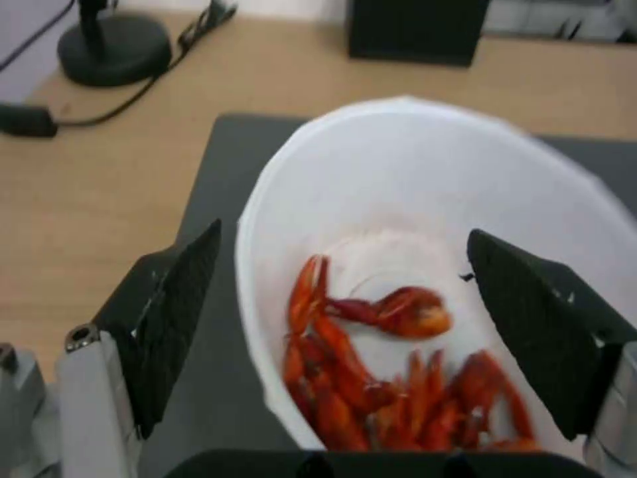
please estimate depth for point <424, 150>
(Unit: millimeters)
254
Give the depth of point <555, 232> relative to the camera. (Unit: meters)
0.220
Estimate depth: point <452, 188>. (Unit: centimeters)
25.9
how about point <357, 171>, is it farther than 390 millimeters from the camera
No
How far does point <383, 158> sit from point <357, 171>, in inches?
0.9
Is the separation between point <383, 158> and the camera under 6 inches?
No
